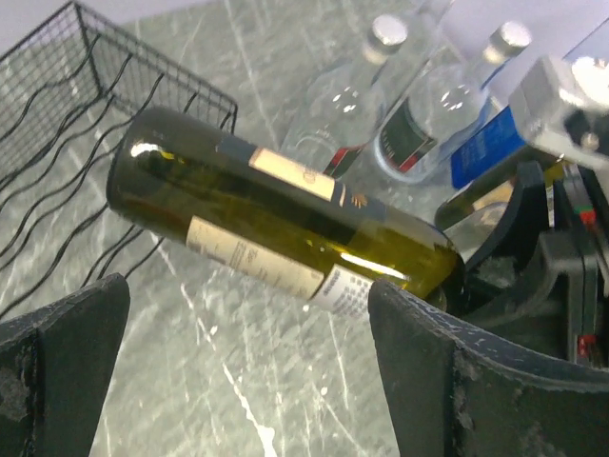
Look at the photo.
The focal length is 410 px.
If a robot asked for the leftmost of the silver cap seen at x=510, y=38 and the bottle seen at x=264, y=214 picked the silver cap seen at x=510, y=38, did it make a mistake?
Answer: yes
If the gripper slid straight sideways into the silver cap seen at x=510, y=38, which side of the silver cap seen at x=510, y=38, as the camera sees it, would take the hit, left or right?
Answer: left
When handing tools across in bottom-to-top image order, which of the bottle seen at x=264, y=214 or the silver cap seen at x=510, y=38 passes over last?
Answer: the silver cap
